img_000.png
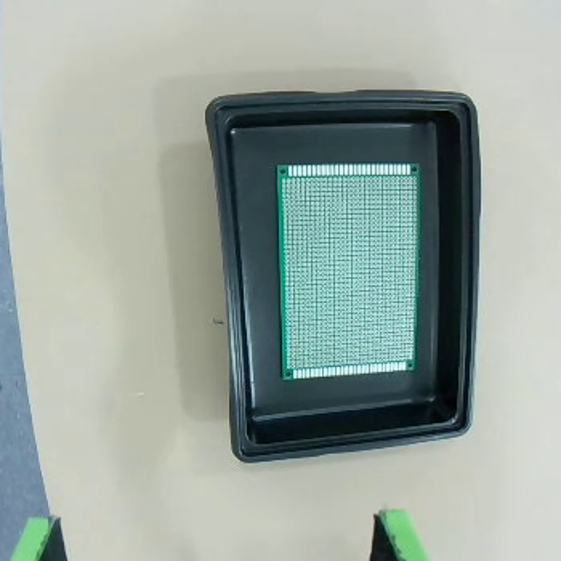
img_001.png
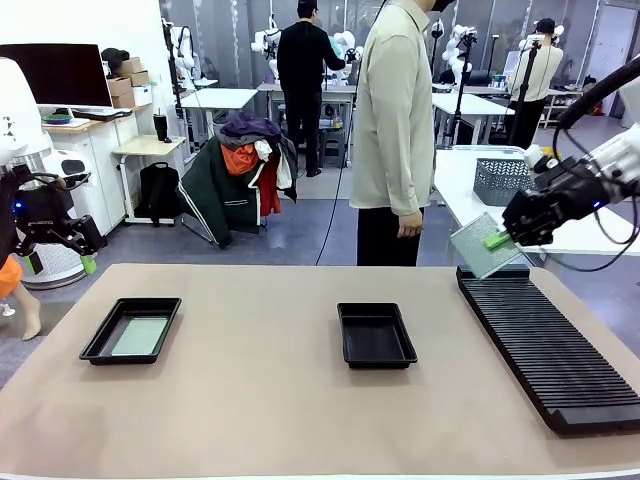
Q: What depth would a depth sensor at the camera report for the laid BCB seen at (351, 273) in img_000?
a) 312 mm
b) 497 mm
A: a)
